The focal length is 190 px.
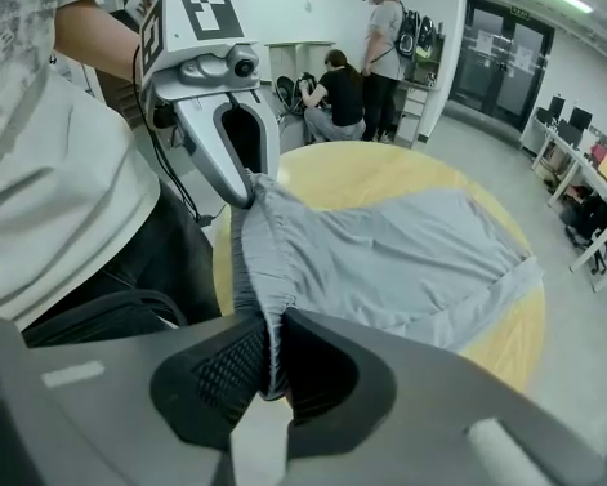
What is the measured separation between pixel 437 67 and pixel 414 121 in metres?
0.659

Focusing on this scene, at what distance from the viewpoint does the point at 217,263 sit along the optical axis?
0.247m

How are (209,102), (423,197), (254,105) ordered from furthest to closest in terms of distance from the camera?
(423,197)
(254,105)
(209,102)

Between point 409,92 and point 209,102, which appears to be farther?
point 409,92

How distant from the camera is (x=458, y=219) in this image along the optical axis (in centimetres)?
29.5

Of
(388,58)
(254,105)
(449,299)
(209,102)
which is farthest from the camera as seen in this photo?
(388,58)

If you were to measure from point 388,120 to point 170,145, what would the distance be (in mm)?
2251

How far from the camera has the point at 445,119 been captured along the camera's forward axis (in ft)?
9.598

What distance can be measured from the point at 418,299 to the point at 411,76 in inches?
97.85

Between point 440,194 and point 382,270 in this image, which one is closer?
point 382,270

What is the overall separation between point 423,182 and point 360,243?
256 mm

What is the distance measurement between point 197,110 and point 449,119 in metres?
4.740

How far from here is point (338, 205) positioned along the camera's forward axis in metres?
0.325

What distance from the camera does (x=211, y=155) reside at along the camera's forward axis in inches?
4.81

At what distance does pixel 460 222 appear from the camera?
0.291m

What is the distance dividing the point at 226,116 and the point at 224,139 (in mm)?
49

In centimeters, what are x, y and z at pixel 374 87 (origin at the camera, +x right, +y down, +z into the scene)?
(68.9, -138.2, 140.4)

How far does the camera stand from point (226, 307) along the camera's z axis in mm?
212

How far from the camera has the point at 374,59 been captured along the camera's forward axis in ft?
3.947

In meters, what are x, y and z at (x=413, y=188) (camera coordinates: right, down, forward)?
(0.224, -0.103, 0.363)

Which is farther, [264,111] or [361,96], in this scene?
[361,96]

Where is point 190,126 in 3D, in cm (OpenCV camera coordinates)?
(-8.2, -8.4, 11.2)

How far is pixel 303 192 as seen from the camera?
0.343 metres
